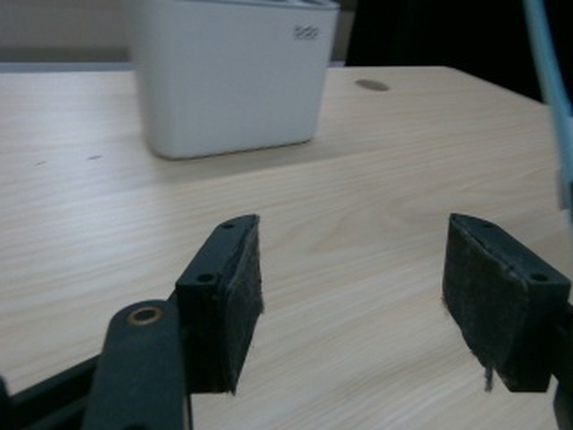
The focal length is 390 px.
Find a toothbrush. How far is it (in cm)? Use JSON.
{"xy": [561, 108], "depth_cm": 17.0}
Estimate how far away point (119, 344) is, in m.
0.06
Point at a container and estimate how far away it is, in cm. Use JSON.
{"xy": [230, 76], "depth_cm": 27.3}
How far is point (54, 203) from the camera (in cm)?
23.1
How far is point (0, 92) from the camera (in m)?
0.35
